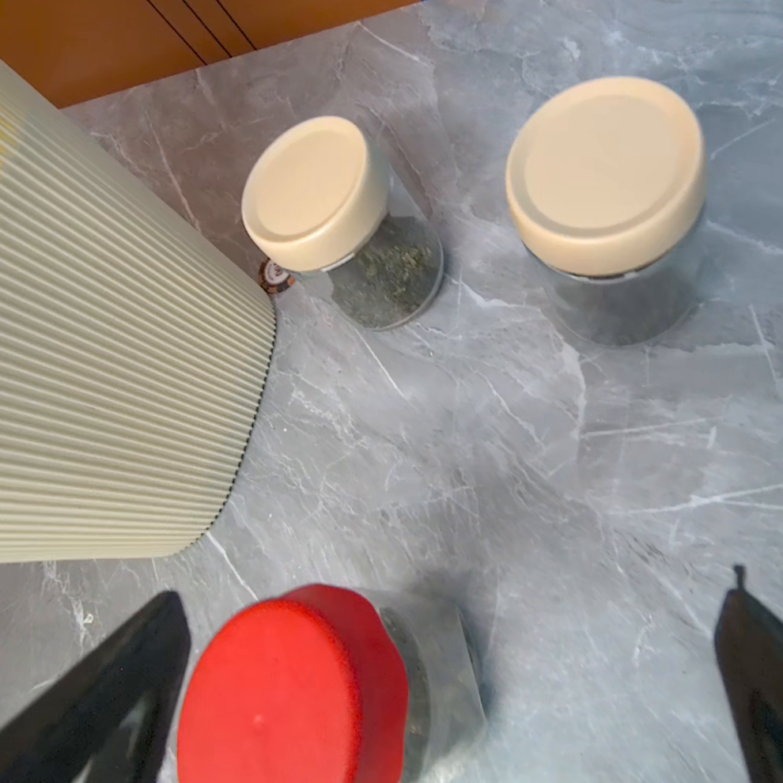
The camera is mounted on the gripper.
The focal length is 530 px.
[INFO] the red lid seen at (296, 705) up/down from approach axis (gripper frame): 3 in down
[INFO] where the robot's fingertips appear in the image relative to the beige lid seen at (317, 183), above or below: below
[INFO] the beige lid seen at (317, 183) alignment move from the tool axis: 3 in left, 1 in up
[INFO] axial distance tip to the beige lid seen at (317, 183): 9 in
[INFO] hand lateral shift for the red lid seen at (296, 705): 2 in left
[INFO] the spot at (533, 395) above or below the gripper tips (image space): above
